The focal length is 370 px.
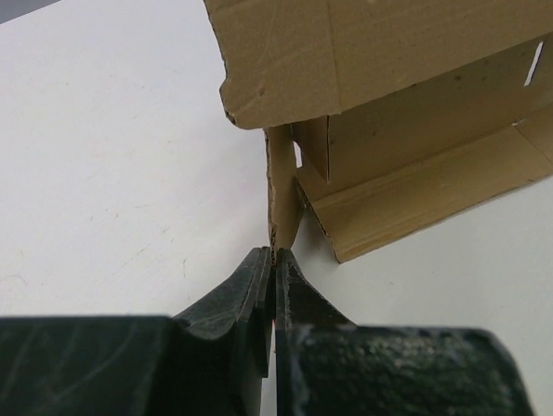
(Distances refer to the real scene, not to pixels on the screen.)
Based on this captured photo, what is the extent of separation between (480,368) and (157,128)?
28.5 cm

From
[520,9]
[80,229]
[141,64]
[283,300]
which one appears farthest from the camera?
[141,64]

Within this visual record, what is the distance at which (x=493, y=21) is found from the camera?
0.451 feet

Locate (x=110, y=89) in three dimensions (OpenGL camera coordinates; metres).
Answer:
(-0.140, 0.100, -0.310)

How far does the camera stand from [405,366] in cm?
3.1

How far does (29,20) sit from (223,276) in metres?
0.357

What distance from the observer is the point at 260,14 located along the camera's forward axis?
4.11 inches

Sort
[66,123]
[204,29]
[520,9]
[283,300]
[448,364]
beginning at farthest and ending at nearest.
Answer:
[204,29] > [66,123] > [520,9] > [283,300] > [448,364]

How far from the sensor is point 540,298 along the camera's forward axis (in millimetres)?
199

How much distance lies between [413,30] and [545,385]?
0.589 ft

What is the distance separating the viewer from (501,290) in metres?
0.202

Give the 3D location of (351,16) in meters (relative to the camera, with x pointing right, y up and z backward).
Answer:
(0.024, 0.061, -0.116)

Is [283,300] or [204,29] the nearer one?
[283,300]

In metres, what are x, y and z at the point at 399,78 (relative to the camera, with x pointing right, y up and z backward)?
(0.048, 0.050, -0.140)

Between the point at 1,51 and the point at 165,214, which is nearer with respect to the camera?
the point at 165,214

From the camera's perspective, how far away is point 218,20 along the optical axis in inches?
3.99

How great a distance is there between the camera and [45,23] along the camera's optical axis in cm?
37.1

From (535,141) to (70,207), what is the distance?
12.65 inches

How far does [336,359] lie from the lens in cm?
3.1

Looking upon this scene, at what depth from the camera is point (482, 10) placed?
0.132 meters

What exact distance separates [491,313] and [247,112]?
0.566 feet

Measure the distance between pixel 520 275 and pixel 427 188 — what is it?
0.244 feet

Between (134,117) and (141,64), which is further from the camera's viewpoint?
(141,64)
